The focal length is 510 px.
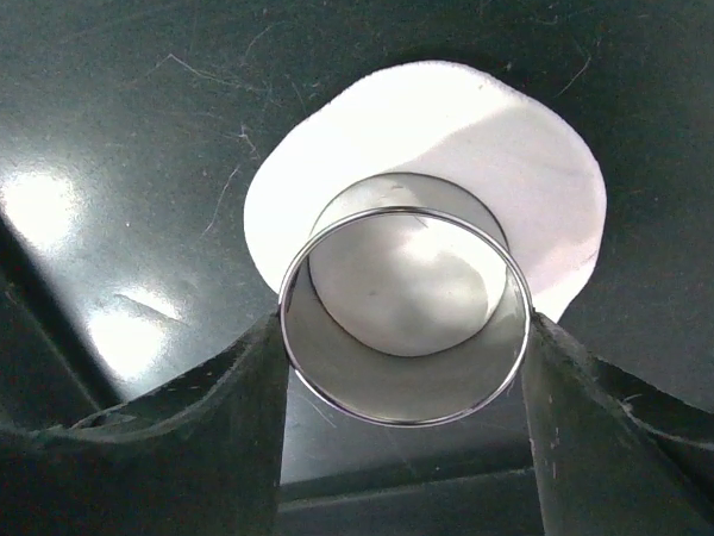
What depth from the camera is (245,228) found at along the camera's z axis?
165mm

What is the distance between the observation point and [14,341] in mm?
190

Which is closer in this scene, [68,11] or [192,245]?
[68,11]

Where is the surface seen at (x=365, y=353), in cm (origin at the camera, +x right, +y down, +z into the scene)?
(0.3, 2.5, 15.0)

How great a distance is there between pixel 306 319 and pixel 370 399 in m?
0.027

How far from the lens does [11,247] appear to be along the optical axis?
18.2cm

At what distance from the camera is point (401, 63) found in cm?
13.8

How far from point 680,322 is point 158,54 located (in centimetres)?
18.5

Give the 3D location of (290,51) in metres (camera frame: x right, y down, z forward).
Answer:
(-0.018, -0.059, 0.140)

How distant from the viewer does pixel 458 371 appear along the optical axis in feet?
0.457

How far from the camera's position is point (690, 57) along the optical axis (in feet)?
0.419

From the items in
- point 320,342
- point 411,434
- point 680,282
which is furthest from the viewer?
point 411,434

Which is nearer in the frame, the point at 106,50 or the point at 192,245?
the point at 106,50

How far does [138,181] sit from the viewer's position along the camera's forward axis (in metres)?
0.164

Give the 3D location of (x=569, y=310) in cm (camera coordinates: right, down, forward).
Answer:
(7.3, 1.5, 16.9)

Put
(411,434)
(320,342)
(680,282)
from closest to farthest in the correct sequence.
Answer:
(320,342) → (680,282) → (411,434)

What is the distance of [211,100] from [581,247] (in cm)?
11.7

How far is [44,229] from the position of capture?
0.580 feet

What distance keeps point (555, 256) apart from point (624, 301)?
0.116 feet

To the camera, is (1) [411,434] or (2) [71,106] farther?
(1) [411,434]

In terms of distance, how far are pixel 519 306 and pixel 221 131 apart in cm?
9.8

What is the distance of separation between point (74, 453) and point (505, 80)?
134mm

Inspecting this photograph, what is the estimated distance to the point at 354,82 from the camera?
0.468 ft
